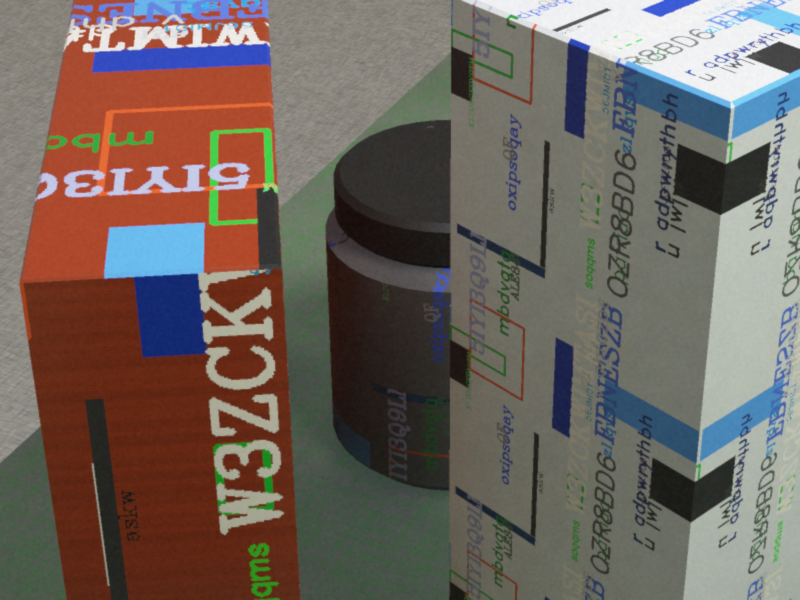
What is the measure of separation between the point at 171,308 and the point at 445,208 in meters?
0.159

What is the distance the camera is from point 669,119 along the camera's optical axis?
310mm

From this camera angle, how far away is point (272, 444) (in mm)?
380

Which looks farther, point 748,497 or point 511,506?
point 511,506

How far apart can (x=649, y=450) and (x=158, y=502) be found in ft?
0.363

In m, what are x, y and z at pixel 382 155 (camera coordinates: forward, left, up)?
(0.533, 0.005, 0.044)

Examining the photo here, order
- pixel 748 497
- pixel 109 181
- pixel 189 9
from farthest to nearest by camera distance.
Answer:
pixel 189 9 → pixel 109 181 → pixel 748 497

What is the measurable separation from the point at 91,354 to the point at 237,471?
0.043 meters

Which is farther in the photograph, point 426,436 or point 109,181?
point 426,436

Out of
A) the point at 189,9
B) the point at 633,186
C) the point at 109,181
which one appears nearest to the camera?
the point at 633,186

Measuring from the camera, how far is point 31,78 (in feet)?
7.548

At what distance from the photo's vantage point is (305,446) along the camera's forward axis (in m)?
0.570

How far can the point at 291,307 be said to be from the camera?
64.2 cm

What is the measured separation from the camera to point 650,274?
329 millimetres

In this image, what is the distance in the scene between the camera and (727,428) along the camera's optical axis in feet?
1.121

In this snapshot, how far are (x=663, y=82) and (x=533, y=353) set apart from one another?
77 mm

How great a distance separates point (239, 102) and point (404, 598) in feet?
0.538

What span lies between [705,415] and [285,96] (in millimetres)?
1943

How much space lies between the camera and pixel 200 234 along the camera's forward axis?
0.367 metres

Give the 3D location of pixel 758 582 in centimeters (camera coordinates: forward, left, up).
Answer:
(37.8, -7.8, -6.1)

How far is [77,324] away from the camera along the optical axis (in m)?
0.359

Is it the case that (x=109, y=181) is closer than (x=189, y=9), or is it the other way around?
(x=109, y=181)

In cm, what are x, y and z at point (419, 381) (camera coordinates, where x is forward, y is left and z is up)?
(52.1, -0.6, -2.4)
